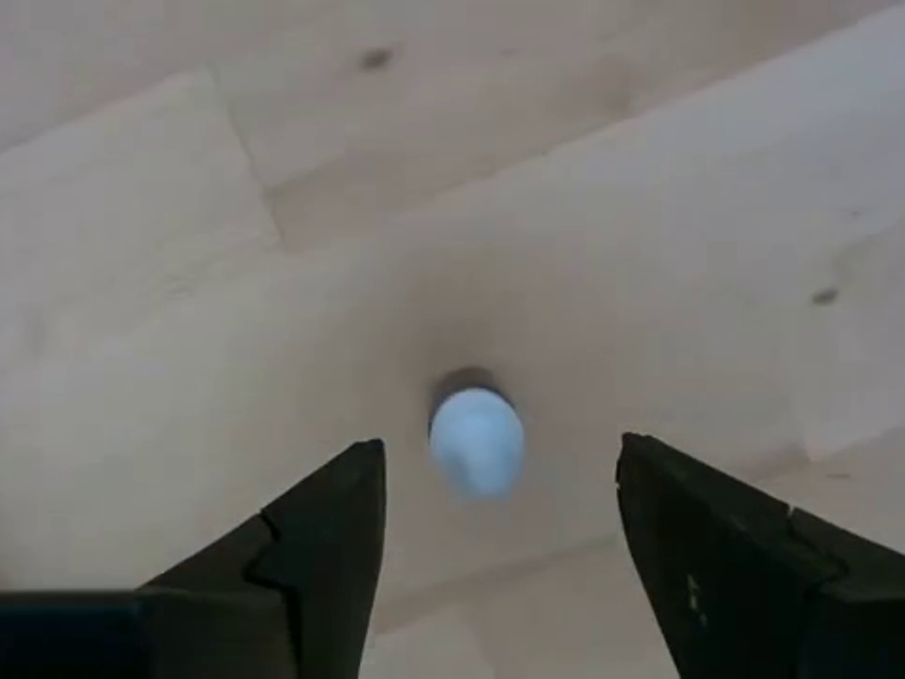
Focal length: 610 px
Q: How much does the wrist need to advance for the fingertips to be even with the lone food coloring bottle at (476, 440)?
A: 13 mm
